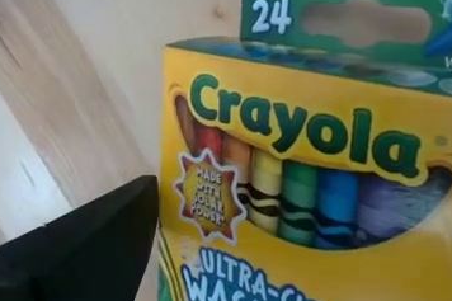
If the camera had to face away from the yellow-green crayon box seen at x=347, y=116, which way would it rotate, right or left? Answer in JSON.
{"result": "left"}
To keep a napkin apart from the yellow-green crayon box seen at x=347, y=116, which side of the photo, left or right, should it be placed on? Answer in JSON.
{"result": "left"}
